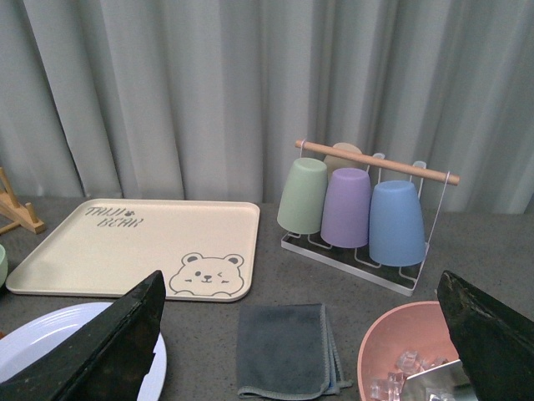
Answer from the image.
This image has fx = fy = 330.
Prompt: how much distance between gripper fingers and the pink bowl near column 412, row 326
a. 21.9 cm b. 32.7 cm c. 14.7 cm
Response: b

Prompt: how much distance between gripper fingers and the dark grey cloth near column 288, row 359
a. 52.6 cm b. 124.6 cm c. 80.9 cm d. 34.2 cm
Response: d

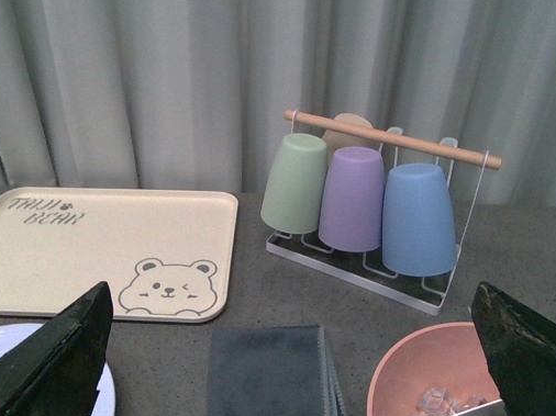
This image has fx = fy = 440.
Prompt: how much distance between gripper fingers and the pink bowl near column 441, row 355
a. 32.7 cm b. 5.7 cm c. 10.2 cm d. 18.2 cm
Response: a

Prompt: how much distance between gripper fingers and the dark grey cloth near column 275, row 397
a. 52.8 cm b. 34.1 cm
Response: b

